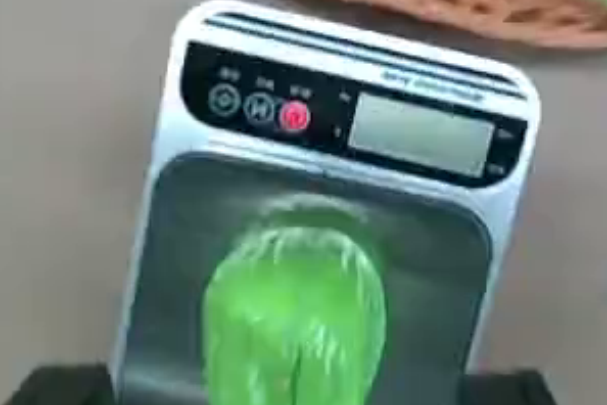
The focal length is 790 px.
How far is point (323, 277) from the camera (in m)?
0.264
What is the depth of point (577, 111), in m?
0.330
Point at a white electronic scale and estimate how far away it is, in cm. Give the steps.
Location: (160, 344)
Edge pixels: (142, 224), (488, 304)
Size in the image = √((488 - 142)² + (304 - 224)²) = 355 px
True size ≈ 14.3 cm
Distance = focal length × true size / size in the image = 790 × 14.3 / 355 = 31.8 cm
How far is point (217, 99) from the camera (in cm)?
31.6
